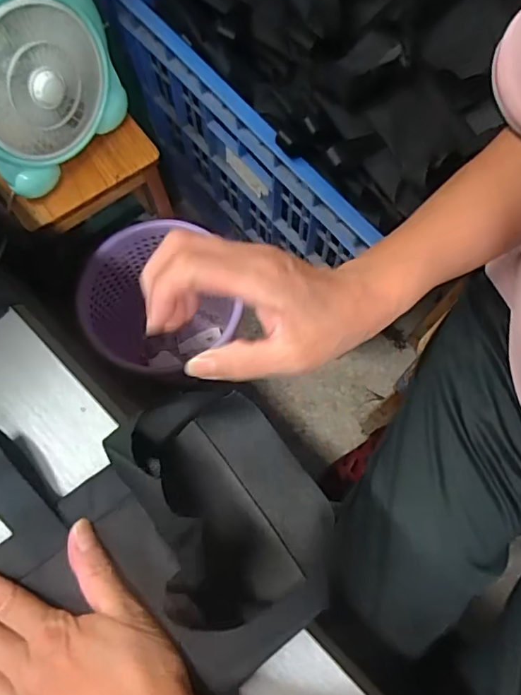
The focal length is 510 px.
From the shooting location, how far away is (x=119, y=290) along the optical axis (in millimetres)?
922

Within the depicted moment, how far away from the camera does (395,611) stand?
39.7 centimetres

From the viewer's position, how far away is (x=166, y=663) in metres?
0.275

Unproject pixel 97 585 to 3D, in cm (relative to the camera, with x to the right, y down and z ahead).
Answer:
(-9.4, 13.8, 29.3)

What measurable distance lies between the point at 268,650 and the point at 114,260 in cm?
75.8

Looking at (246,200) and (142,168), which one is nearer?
(142,168)

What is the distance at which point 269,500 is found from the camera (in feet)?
1.077

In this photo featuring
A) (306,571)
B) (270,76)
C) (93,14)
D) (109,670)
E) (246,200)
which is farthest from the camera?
(246,200)

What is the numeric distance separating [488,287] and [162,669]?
1.238 feet

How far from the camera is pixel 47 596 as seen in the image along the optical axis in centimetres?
30.8

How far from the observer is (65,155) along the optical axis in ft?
2.407

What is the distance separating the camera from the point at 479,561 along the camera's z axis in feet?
1.358

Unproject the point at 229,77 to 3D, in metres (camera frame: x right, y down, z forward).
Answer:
(-0.042, -0.365, 0.717)

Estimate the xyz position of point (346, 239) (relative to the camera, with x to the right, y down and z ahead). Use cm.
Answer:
(12.2, -15.1, 73.0)

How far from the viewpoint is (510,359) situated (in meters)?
0.418

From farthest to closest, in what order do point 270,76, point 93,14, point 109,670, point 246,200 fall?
1. point 246,200
2. point 270,76
3. point 93,14
4. point 109,670

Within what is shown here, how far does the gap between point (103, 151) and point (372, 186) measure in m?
0.404

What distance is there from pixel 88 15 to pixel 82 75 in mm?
68

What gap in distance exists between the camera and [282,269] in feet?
0.948

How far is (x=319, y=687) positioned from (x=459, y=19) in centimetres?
80.1

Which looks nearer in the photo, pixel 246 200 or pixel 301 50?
pixel 301 50

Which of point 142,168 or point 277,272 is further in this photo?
point 142,168

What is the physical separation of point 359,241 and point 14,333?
0.479 metres
